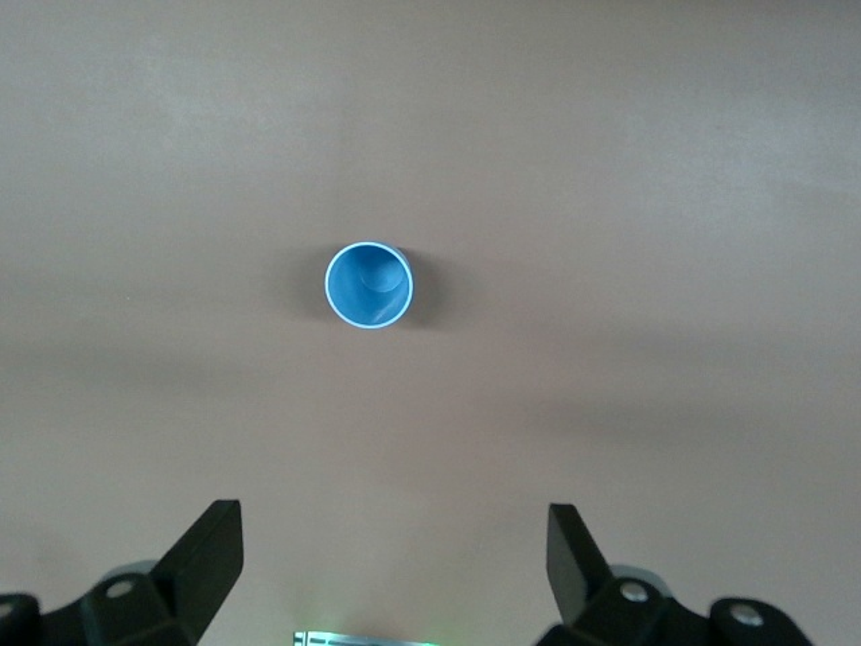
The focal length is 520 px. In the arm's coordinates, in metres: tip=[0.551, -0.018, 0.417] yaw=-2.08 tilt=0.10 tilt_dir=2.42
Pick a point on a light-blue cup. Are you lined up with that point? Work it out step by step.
Light-blue cup: pixel (369, 275)
Spot straight below the gripper: (428, 299)
Offset right in the picture ≈ -0.063 m
Offset up in the picture ≈ 0.028 m
Picture right, in the arm's axes = (cos(yaw), sin(yaw)) = (cos(-2.08), sin(-2.08)) = (-0.487, -0.873)
Picture up, in the arm's axes = (-sin(yaw), cos(yaw)) = (0.873, -0.487)
Move = offset right × picture right + offset up × picture up = -0.063 × (-0.487, -0.873) + 0.028 × (0.873, -0.487) = (0.055, 0.041) m
New position = tip + move = (0.551, -0.018) + (0.055, 0.041) = (0.606, 0.023) m
Distance to move = √(0.055² + 0.041²) = 0.069 m
Lined up (within 0.02 m)? 0.069 ≥ 0.02, so no
